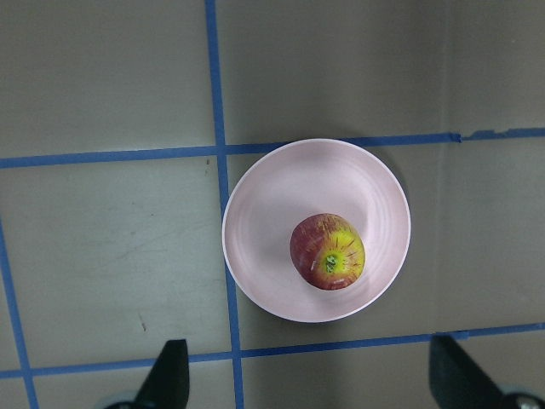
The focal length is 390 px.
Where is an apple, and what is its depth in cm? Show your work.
Pixel: (326, 246)
Edge pixels: (310, 217), (344, 286)
Span in pixels = √((344 - 310)² + (286 - 217)²) = 77 px
Physical span ≈ 7.3 cm
Distance from the camera = focal length × physical span / span in pixels = 390 × 7.3 / 77 = 37.0 cm
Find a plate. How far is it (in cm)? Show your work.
Pixel: (307, 178)
Edge pixels: (222, 230), (410, 230)
Span in pixels = 410 - 222 = 188 px
Physical span ≈ 19.0 cm
Distance from the camera = focal length × physical span / span in pixels = 390 × 19.0 / 188 = 39.4 cm
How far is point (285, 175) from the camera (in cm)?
39.6
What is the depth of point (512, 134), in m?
0.418
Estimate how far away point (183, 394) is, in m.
0.140
